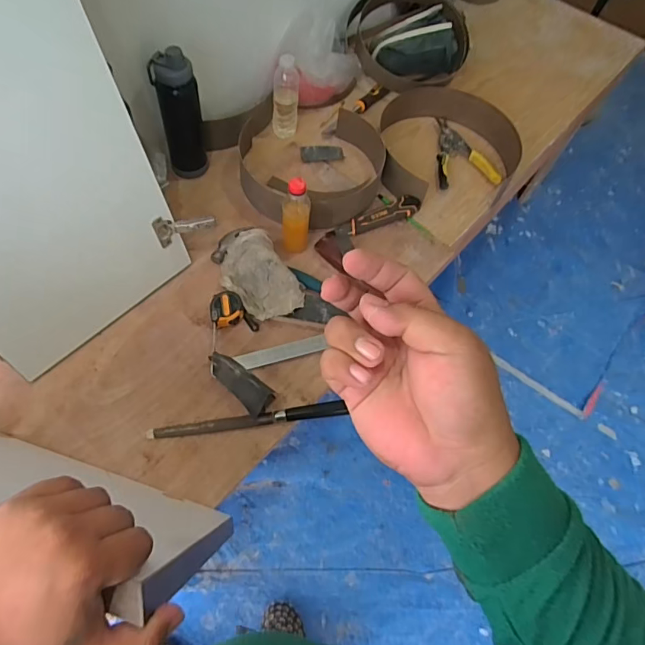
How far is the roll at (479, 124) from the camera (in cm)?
107.7
